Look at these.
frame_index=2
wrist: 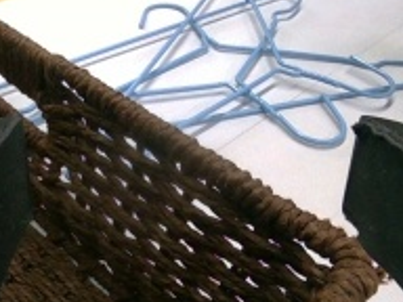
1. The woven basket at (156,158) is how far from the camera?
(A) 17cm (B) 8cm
A
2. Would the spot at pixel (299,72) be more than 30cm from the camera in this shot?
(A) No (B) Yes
B
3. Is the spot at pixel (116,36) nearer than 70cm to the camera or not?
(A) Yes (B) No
A
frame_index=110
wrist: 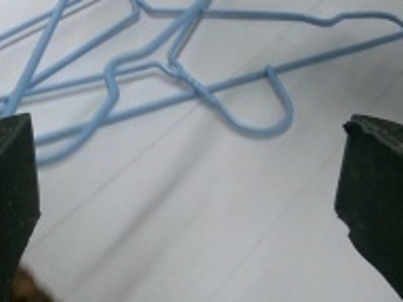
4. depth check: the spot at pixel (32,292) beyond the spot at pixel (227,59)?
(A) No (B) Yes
A
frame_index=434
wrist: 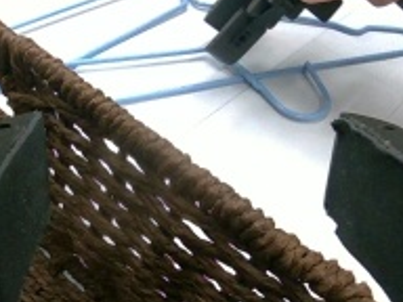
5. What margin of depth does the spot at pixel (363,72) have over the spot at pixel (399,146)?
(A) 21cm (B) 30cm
B
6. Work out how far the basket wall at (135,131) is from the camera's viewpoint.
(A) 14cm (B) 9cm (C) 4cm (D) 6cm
A
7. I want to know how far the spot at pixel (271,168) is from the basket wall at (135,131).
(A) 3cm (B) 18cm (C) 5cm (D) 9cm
B
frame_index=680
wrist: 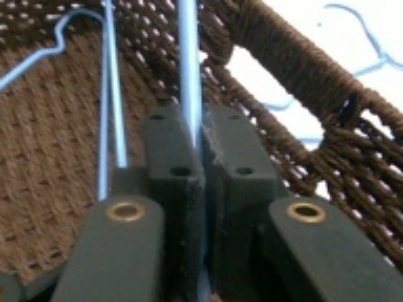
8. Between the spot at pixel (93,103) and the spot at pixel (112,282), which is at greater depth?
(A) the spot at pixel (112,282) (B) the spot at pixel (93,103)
B
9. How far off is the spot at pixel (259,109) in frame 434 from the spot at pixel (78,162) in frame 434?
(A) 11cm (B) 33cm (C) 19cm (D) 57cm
C
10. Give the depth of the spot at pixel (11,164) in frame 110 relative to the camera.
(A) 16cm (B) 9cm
B
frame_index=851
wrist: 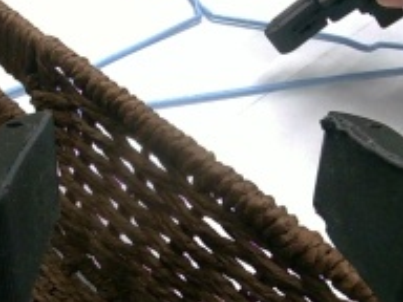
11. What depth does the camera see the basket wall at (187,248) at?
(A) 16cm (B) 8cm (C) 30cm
A
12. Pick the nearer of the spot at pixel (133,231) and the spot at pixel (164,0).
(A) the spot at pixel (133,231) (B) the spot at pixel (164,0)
A
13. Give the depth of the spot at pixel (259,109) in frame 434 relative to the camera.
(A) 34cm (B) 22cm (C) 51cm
A
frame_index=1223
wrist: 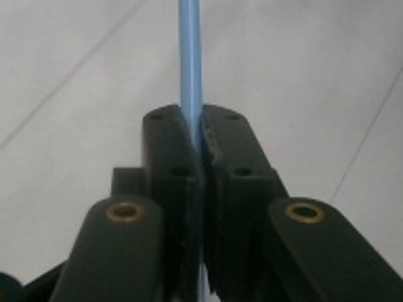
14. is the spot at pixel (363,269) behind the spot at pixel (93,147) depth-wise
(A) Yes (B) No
B
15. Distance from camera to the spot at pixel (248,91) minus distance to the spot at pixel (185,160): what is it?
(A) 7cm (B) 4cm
A
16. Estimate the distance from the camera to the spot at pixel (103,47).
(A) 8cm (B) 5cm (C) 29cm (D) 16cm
D
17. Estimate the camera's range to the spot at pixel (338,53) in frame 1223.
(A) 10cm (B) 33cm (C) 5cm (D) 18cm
D
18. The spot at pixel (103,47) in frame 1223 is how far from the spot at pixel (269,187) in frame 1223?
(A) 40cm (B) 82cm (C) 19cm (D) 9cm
D
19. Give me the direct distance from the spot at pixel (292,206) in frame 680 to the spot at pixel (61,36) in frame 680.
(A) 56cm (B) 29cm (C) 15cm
B
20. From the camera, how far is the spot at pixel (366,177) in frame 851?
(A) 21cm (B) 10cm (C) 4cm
B
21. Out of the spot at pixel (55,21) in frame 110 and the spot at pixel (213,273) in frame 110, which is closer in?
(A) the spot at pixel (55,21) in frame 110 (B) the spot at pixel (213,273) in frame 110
B
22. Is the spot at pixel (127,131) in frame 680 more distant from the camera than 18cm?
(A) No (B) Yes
B
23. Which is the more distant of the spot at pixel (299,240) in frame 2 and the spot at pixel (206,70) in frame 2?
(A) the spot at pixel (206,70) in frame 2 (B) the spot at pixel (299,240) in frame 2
A
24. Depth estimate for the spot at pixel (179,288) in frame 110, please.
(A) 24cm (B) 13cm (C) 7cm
A
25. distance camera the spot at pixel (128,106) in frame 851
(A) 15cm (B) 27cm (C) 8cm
A
